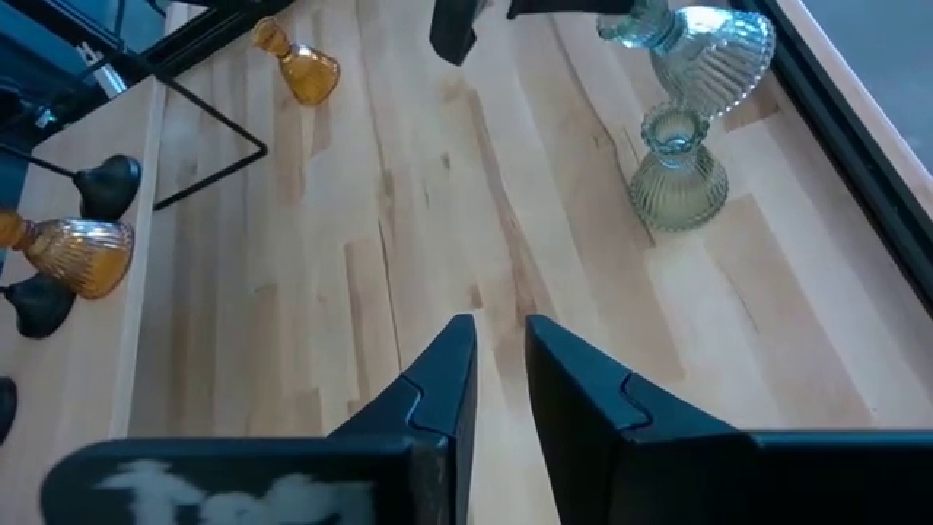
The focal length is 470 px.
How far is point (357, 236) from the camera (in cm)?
48.4
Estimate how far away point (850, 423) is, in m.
0.280
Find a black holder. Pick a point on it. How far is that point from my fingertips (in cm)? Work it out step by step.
Where the fingertips would meet: at (509, 339), depth ≈ 10.9 cm
Black holder: at (40, 298), depth ≈ 38.5 cm
Ahead = object depth - fingertip depth = 38.5 - 10.9 = 27.6 cm
Right of the fingertips ≈ -36.1 cm
Down from the fingertips ≈ 1.4 cm
Distance = √(ahead² + right² + down²) = √(27.6² + (-36.1)² + 1.4²) = 45.5 cm
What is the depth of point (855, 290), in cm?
30.0
